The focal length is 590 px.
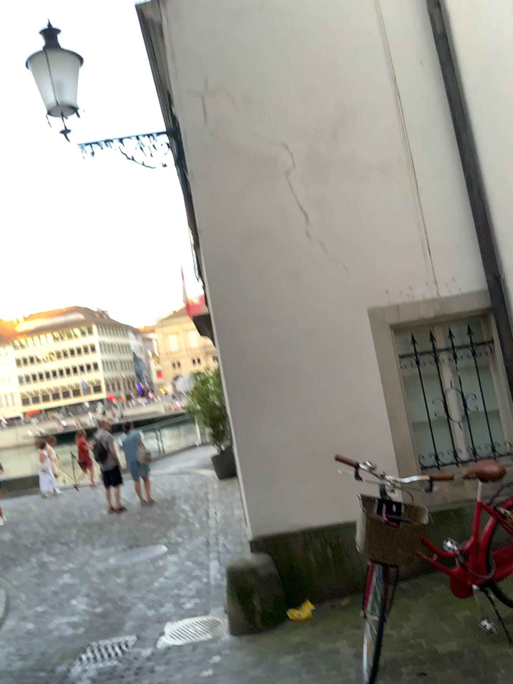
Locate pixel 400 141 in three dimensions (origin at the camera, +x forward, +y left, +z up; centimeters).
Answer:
(470, -116, 161)

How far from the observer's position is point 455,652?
3.13 m

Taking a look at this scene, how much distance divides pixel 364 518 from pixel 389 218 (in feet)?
8.47

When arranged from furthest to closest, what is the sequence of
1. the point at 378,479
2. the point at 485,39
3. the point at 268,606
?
the point at 268,606 > the point at 485,39 > the point at 378,479

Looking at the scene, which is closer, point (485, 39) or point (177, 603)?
point (485, 39)

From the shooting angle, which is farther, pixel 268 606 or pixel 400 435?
pixel 400 435

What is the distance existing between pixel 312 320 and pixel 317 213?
86 centimetres

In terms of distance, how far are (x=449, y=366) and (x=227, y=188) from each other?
231 cm

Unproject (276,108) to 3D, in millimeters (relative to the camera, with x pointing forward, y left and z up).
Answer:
(4756, -164, 1904)

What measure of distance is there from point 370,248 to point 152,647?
133 inches

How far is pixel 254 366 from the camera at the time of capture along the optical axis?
15.1 ft

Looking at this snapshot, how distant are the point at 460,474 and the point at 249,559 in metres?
1.97

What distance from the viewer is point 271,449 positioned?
459 centimetres

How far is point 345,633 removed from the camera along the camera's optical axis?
3802 millimetres

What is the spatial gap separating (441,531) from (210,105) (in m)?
3.80

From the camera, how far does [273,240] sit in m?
4.67

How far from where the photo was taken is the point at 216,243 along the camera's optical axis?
15.4 ft

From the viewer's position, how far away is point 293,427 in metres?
4.59

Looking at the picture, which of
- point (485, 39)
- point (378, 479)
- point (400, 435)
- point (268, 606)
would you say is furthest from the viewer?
point (400, 435)

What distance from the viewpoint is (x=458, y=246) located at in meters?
4.61

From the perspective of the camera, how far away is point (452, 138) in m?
4.61

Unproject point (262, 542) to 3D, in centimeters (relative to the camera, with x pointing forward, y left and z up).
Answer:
(455, -5, -154)

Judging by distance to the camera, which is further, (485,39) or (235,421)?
(235,421)
